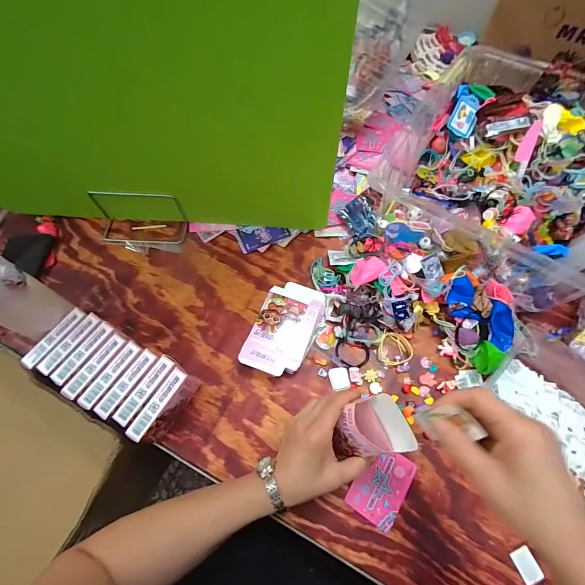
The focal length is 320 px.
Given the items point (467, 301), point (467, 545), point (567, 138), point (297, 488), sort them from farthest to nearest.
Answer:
point (567, 138) → point (467, 301) → point (467, 545) → point (297, 488)

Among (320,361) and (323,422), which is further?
(320,361)

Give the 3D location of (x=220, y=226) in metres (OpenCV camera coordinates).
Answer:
(-0.132, -0.122, 0.584)

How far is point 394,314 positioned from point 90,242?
53.4 centimetres

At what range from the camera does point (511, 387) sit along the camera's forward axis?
0.448 meters

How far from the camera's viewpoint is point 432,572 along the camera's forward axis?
1.199 ft

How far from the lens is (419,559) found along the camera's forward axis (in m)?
0.371

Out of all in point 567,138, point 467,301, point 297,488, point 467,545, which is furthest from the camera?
point 567,138

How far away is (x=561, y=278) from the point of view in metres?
0.396

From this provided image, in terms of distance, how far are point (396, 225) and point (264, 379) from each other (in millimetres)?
321

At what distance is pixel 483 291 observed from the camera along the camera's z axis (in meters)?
0.468

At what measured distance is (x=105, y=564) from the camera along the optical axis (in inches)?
11.94

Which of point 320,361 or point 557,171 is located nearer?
point 320,361

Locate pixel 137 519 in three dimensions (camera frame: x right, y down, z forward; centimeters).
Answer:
(-16.3, 23.9, 33.4)

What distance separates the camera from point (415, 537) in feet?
1.235

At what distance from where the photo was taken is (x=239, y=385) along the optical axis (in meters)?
0.463

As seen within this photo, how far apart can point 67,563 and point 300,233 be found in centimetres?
51.2

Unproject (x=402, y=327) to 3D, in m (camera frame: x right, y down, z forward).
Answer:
(0.166, 0.053, 0.476)

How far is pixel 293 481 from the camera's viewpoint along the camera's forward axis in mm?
333

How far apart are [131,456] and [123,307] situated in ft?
0.727

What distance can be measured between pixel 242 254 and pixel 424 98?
0.599 m

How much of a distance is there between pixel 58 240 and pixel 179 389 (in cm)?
38.6

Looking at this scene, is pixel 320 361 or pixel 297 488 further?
pixel 320 361
